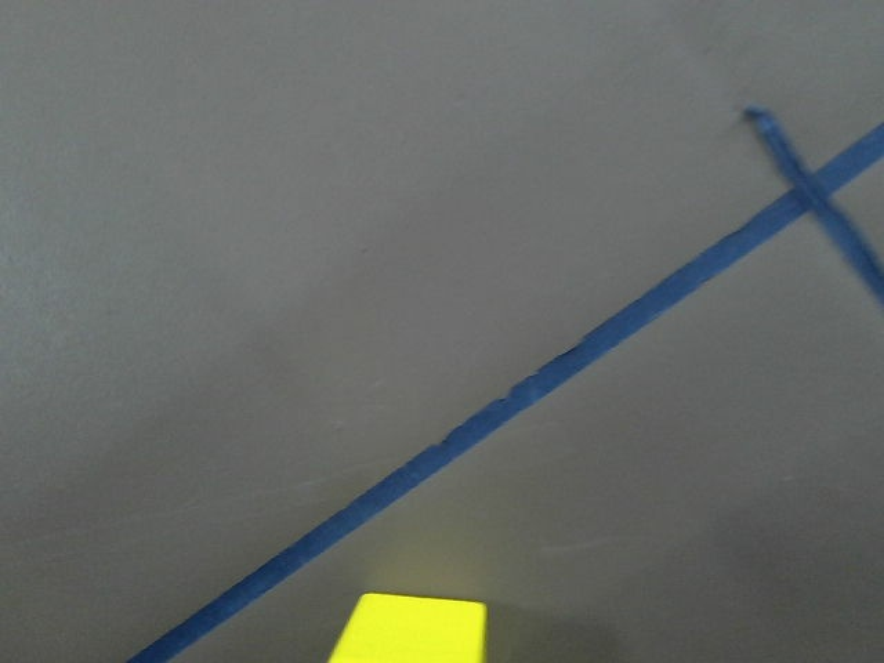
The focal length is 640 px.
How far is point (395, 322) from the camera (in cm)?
25.0
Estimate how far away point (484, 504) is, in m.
0.251
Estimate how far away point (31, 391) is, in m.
0.270
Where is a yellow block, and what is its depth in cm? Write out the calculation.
Position in the image: (391, 629)
Opposite edges: (346, 628), (484, 628)
Size in the image = 484 − 346 = 138 px
Physical size ≈ 5.0 cm
Distance from the camera = focal length × physical size / size in the image = 640 × 5.0 / 138 = 23.2 cm
